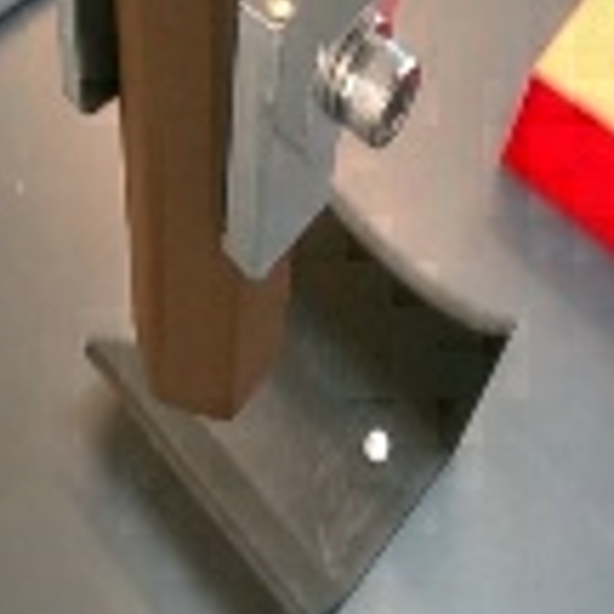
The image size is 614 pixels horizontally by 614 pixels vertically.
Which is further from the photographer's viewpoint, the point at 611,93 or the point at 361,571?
the point at 611,93

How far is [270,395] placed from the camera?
0.385 m

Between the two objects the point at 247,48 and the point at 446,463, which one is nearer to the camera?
the point at 247,48

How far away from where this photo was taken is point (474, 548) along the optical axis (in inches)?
14.90

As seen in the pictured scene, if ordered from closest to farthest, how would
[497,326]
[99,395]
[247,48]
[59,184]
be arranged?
[247,48]
[497,326]
[99,395]
[59,184]

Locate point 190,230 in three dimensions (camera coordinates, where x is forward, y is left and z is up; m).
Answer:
(0.148, 0.020, 0.010)

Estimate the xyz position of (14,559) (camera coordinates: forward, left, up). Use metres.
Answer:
(0.341, 0.117, -0.076)

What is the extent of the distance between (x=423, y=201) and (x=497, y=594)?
5.96 inches

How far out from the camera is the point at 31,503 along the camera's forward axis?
35.3 cm

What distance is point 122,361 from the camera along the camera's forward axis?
1.151 ft

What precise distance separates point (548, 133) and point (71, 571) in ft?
0.887

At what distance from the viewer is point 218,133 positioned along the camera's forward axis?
0.134 m

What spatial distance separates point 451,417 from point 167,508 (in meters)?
0.120

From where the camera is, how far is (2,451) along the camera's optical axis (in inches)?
14.19

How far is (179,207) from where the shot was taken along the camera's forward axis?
145 millimetres

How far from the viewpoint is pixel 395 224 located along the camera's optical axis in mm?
446

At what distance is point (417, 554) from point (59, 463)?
0.150 metres

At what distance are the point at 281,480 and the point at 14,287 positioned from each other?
0.460ft

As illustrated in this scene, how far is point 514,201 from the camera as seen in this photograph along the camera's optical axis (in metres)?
0.464

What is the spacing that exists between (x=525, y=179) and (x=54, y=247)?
0.236 metres

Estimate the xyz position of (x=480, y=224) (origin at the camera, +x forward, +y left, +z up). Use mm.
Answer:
(454, -82, 30)

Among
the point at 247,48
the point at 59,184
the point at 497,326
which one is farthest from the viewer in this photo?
the point at 59,184
